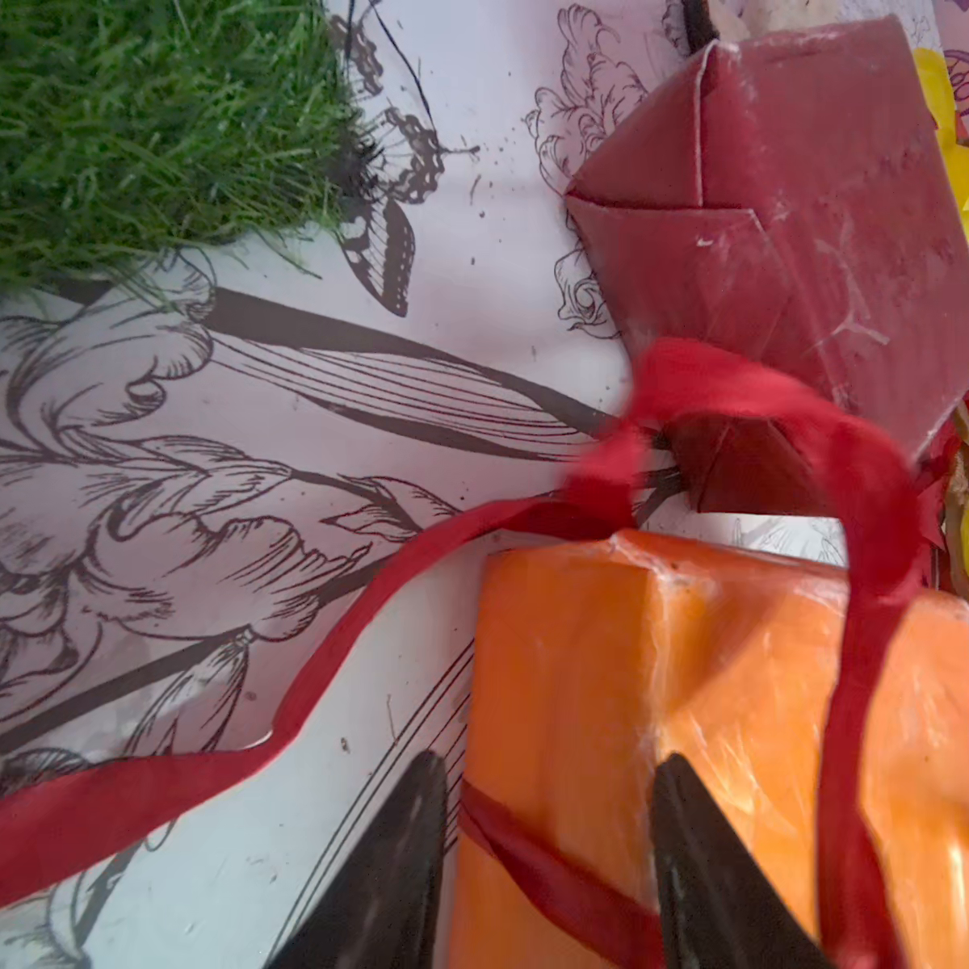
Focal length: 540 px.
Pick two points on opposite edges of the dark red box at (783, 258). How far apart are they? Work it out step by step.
Real size ≈ 14.3 cm
Endpoints: (609, 307), (954, 210)
Size in pixels = √((954 − 609)² + (307 − 210)²) = 358 px
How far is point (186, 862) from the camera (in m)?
0.120
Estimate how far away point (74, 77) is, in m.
0.115
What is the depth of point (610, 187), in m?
0.183
